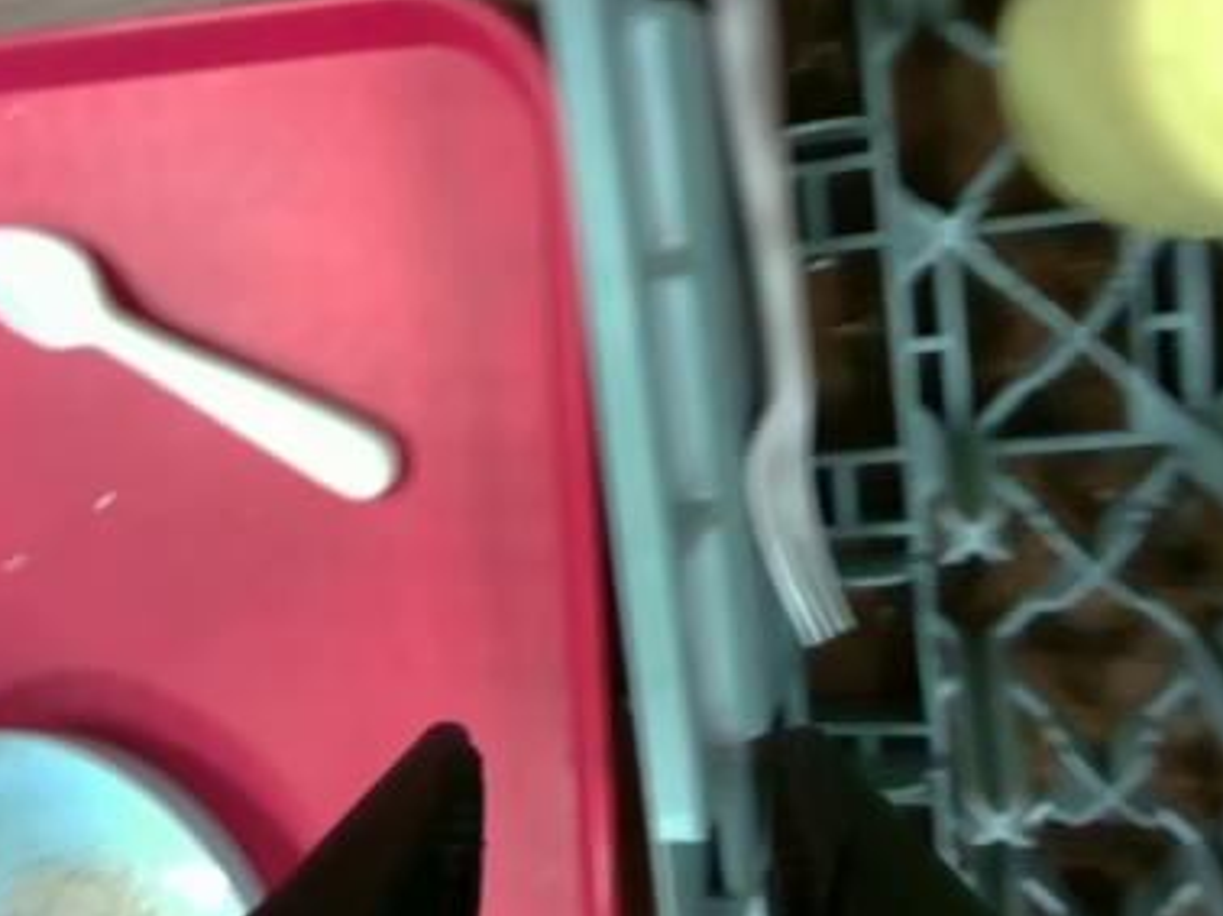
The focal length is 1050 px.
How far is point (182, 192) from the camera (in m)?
0.317
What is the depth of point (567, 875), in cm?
31.3
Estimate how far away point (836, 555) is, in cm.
25.7
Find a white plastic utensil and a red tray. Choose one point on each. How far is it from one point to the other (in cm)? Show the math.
White plastic utensil: at (27, 273), depth: about 33.4 cm
Red tray: at (92, 580), depth: about 34.9 cm
Offset in the image plane: about 10.2 cm
Depth offset = 34.9 - 33.4 = 1.5 cm
Straight-line distance = sqrt(offset in the image plane^2 + depth offset^2) = sqrt(10.2^2 + 1.5^2) = 10.3 cm
